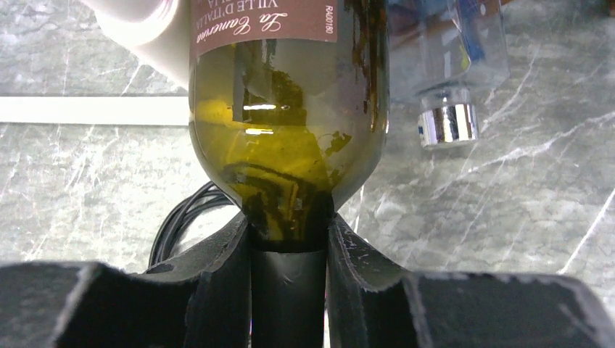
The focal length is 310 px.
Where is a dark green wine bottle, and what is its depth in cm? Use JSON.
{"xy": [289, 93], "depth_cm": 9.6}
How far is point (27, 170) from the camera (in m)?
0.321
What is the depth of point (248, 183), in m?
0.105
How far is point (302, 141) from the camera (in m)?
0.099
